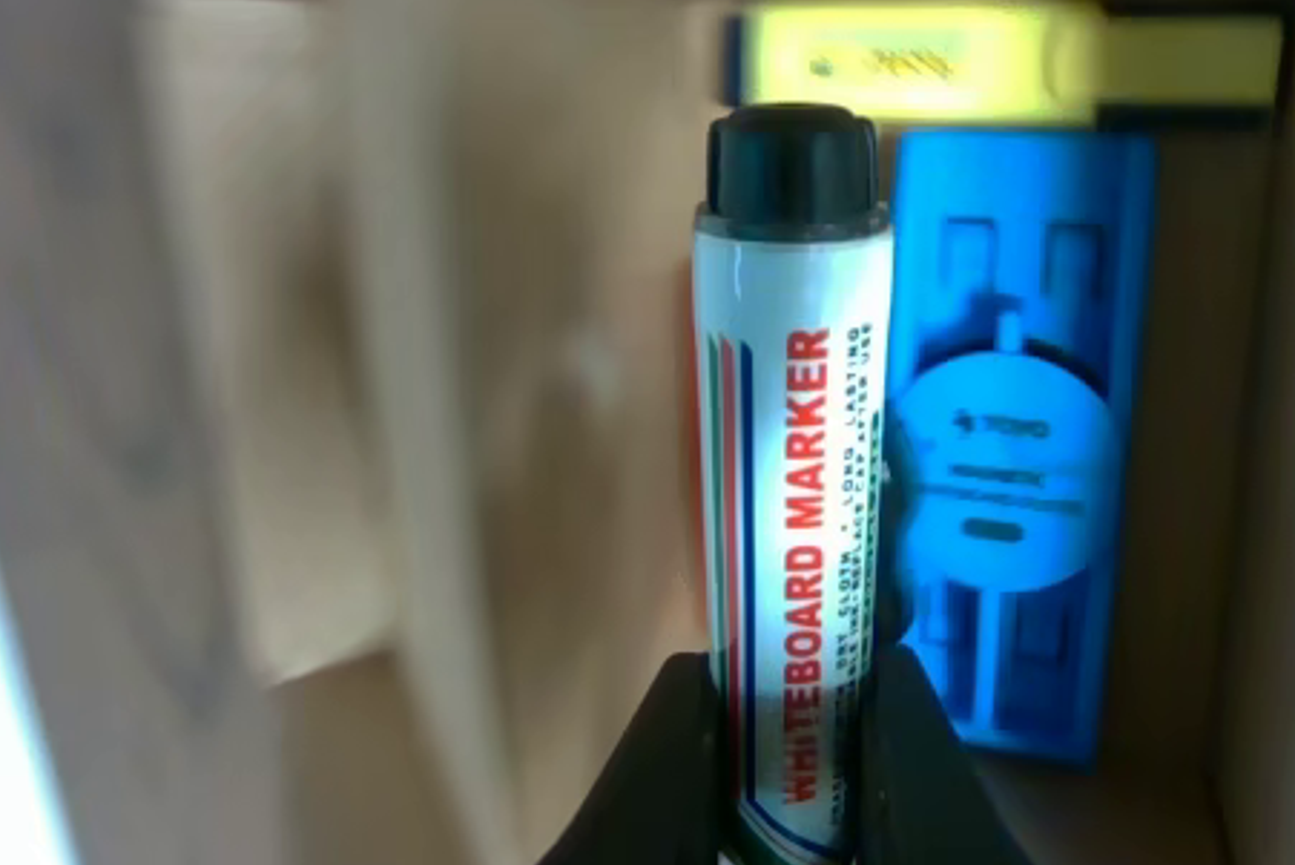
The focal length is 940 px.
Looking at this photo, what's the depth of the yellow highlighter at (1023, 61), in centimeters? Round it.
19 cm
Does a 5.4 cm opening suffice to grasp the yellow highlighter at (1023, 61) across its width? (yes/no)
Yes
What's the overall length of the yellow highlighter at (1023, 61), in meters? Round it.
0.11 m
